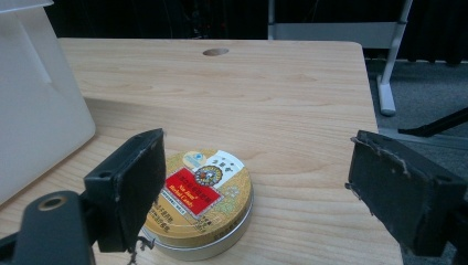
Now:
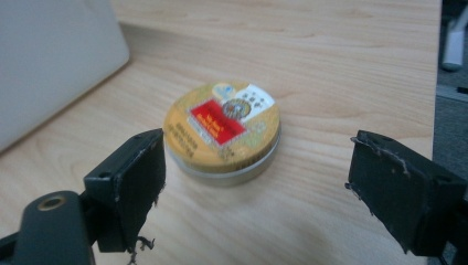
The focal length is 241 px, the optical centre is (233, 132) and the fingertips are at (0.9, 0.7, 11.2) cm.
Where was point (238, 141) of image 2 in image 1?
[214, 208]
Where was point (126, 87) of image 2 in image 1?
[92, 163]
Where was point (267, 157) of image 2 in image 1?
[244, 221]
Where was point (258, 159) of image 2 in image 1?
[236, 224]
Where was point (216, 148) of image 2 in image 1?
[192, 219]
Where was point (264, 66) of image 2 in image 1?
[230, 130]
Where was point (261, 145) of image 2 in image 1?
[236, 209]
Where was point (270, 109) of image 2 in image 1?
[241, 172]
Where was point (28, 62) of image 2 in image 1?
out of view
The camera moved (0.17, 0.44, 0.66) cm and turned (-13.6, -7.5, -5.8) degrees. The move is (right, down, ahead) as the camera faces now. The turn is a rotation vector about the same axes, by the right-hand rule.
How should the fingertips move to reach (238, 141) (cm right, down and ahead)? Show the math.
Match in image 1: (214, 208)
Lens distortion: small
With the camera's turn undone = (214, 208) rotated by (13.6, 7.5, 5.8) degrees = (241, 148)
Shift in y = 148 - 141 = 7 px, too small to triangulate
Depth by eye ~ 13.0 cm
Right of the camera = (x - centre x) * depth / focal length = (238 - 233) * 13.0 / 241 = 0.3 cm
Down from the camera = (y - centre y) * depth / focal length = (141 - 132) * 13.0 / 241 = 0.5 cm
Offset = (right, down, depth) - fingertips = (0.3, 0.5, 13.0) - (0.9, 0.7, 11.2) = (-0.6, -0.2, 1.8) cm
Would the fingertips close on that exact spot? no
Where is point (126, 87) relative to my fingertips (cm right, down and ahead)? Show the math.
Match in image 1: (92, 163)
Lens distortion: small
With the camera's turn undone = (92, 163) rotated by (13.6, 7.5, 5.8) degrees = (132, 93)
Shift in x = 132 - 126 = 6 px, too small to triangulate
Depth by eye ~ 21.4 cm
Right of the camera = (x - centre x) * depth / focal length = (126 - 233) * 21.4 / 241 = -9.5 cm
Down from the camera = (y - centre y) * depth / focal length = (87 - 132) * 21.4 / 241 = -4.0 cm
Offset = (right, down, depth) - fingertips = (-9.5, -4.0, 21.4) - (0.9, 0.7, 11.2) = (-10.4, -4.7, 10.2) cm
Would the fingertips close on that exact spot? no
